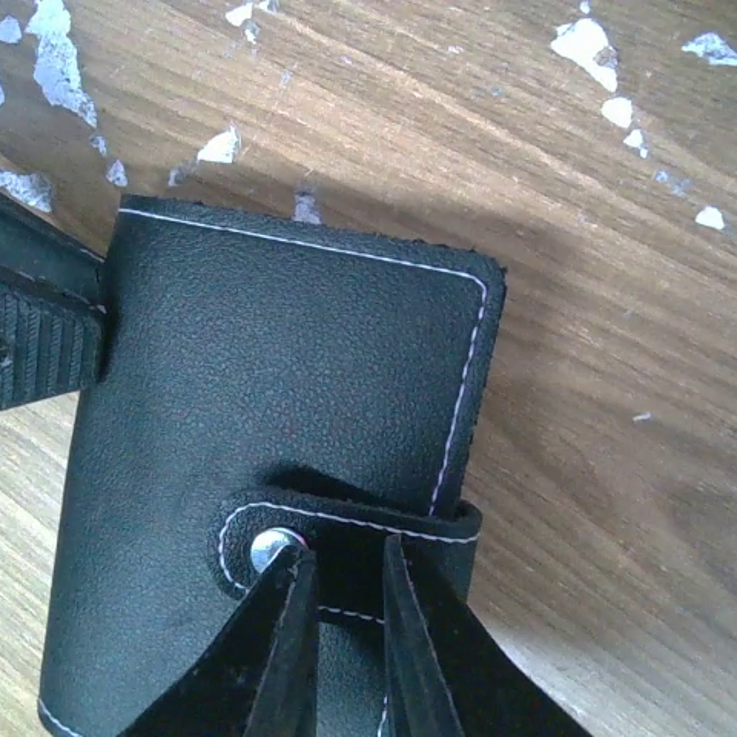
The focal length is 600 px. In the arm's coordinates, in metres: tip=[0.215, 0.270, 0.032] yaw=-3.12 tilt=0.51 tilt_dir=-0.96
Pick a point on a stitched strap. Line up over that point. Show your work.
Stitched strap: pixel (347, 533)
Where the gripper would land: (351, 577)
Error right in the image ~ 0.000 m
Error up in the image ~ 0.008 m
Image right, in the arm's axes = (cos(yaw), sin(yaw)) = (cos(-3.12), sin(-3.12)) = (-1.000, -0.022)
Image up, in the arm's axes = (-sin(yaw), cos(yaw)) = (0.022, -1.000)
Move = error right * image right + error up * image up = 0.000 * (-1.000, -0.022) + 0.008 * (0.022, -1.000) = (0.000, -0.008) m
Target = tip + move = (0.215, 0.270) + (0.000, -0.008) = (0.215, 0.262) m
Distance to move = sqrt(0.000**2 + (-0.008)**2) = 0.008 m
Lined up already (within 0.02 m)? 0.008 < 0.02, so yes
